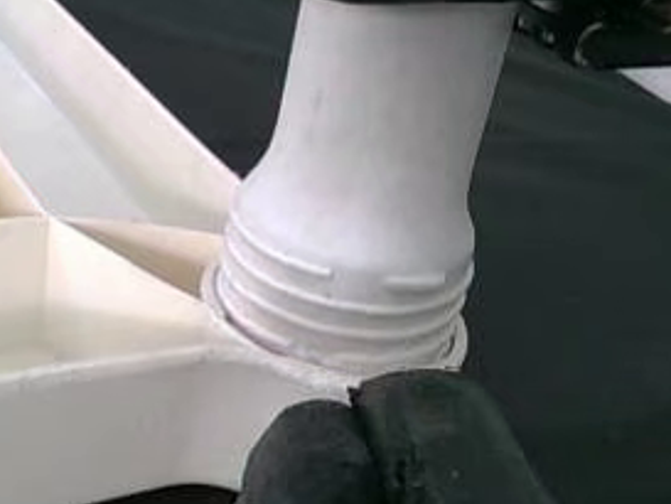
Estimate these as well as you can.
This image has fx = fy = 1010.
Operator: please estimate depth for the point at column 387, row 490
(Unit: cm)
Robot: 7.4 centimeters
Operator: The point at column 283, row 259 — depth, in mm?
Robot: 187 millimeters
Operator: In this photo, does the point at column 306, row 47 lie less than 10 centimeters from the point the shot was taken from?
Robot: no
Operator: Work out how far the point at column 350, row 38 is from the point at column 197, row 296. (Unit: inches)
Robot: 3.1 inches
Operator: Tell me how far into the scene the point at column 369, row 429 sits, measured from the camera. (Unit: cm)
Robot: 8.4 centimeters
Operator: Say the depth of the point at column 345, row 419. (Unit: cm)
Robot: 8.5 centimeters
